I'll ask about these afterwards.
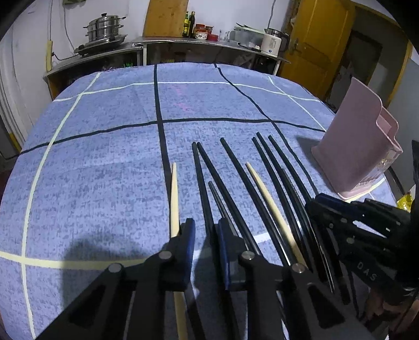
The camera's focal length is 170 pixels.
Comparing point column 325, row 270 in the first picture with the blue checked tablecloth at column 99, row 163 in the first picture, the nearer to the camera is point column 325, row 270 in the first picture.
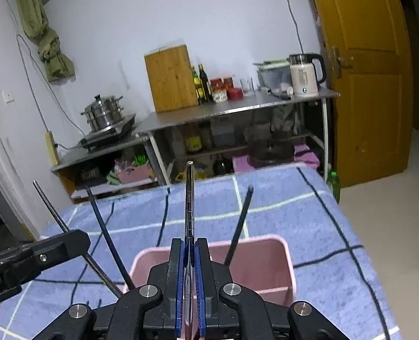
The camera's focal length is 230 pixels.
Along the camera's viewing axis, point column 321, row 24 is 1019mm out.
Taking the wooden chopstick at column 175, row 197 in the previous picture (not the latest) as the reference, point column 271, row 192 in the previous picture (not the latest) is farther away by 23mm.
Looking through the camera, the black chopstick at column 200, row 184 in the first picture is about 149mm away.
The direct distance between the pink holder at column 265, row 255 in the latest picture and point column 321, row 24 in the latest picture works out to 1401mm.
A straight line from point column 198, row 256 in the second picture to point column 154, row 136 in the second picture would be 1230mm long.
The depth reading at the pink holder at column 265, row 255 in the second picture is 205mm.
